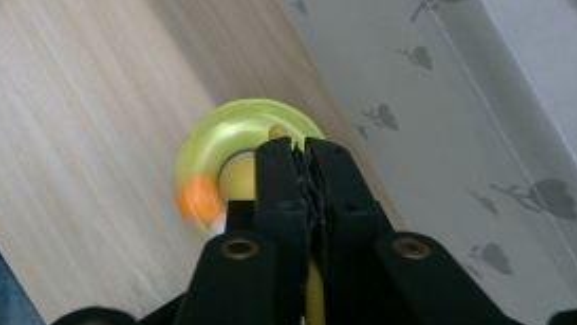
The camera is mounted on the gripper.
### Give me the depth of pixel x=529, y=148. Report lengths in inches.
7.2in

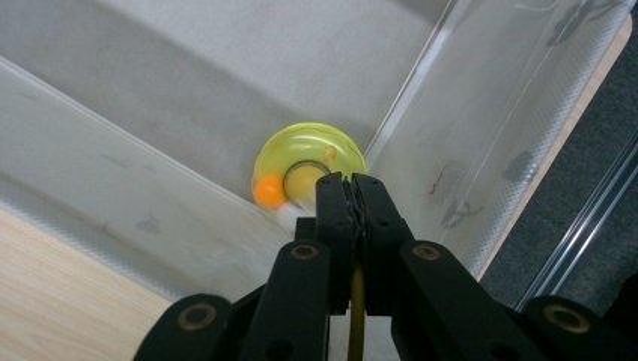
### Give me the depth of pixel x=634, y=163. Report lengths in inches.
39.8in

